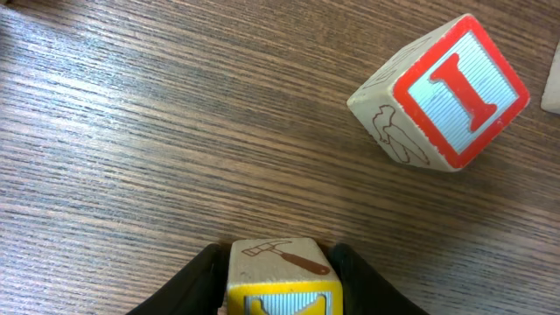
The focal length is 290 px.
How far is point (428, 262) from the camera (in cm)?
10.8
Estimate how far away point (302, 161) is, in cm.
9.9
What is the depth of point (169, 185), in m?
0.10
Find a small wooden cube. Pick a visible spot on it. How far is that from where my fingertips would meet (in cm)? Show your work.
Where the fingertips would meet: pixel (278, 258), depth ≈ 9.5 cm
Small wooden cube: pixel (283, 279), depth ≈ 7.1 cm
Forward = object depth - fingertip depth = 7.1 - 9.5 = -2.4 cm
Right of the fingertips ≈ 0.2 cm
Down from the fingertips ≈ -0.3 cm
Straight-line distance = √(forward² + right² + down²) = √((-2.4)² + 0.2² + (-0.3)²) = 2.4 cm
